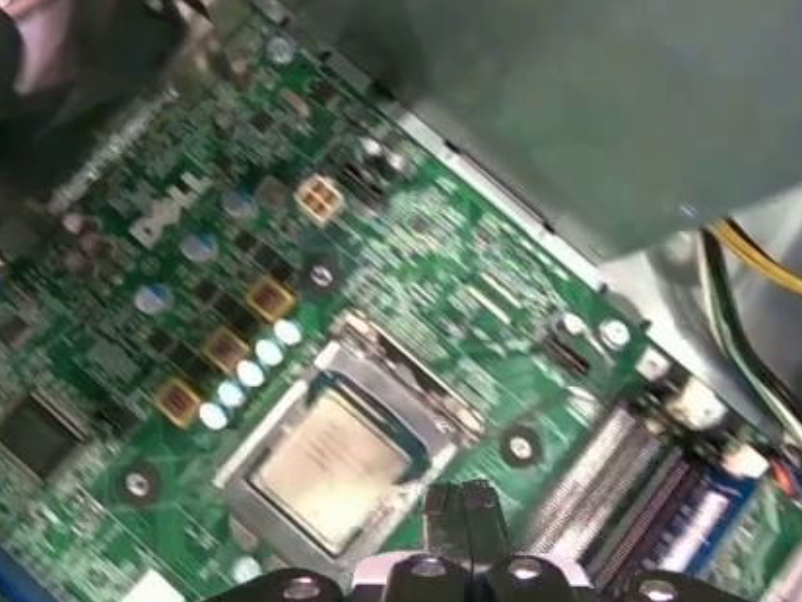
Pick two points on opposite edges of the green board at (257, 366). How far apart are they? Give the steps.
True size ~ 15.9 cm
Endpoints: (62, 601), (434, 155)
Size in pixels = sqrt((434 - 62)**2 + (601 - 155)**2) = 581 px
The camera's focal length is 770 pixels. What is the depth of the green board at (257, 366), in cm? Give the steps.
Depth = focal length * true size / size in pixels = 770 * 15.9 / 581 = 21.1 cm
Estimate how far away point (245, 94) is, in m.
0.234
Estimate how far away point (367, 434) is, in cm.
21.0
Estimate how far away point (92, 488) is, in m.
0.207
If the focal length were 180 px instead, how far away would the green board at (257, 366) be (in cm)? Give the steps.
Depth = focal length * true size / size in pixels = 180 * 15.9 / 581 = 4.9 cm
